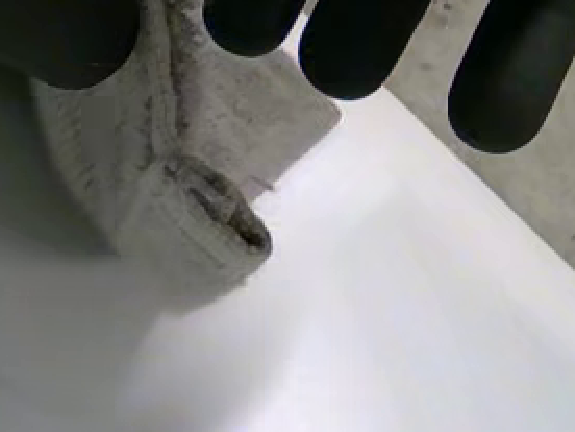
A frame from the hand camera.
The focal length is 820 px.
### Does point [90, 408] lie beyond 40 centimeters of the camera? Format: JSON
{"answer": false}

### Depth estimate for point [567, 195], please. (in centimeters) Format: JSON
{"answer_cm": 61.1}

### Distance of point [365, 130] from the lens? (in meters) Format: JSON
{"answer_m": 0.505}

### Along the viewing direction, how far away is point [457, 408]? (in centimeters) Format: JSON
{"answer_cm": 31.5}

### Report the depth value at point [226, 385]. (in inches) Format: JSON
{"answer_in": 9.2}

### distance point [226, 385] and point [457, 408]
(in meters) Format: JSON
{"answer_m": 0.117}

